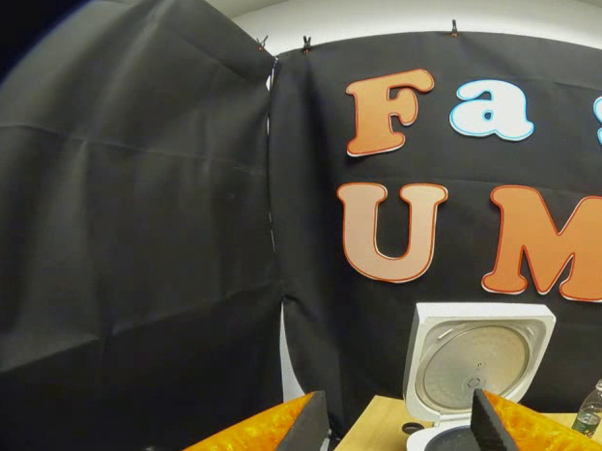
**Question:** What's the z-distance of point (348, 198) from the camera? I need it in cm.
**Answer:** 89.7 cm

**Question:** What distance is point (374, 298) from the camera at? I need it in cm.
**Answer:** 85.6 cm

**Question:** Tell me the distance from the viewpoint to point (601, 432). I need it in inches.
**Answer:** 11.6 in

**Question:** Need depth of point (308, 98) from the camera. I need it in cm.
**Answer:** 101.3 cm

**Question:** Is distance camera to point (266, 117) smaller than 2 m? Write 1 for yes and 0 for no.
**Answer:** 1

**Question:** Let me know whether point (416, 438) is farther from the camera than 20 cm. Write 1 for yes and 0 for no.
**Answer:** 1

